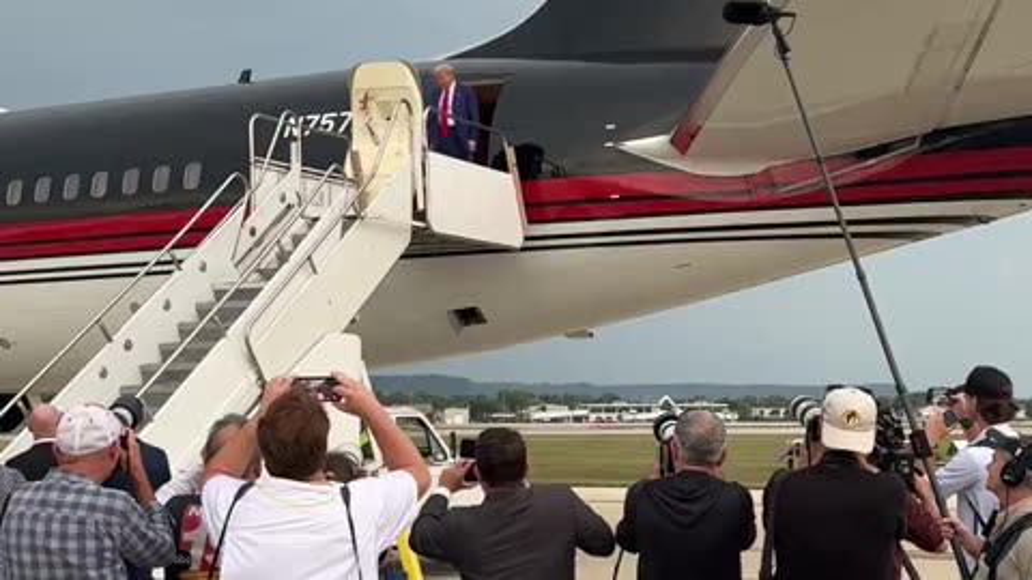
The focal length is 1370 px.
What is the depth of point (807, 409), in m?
5.297
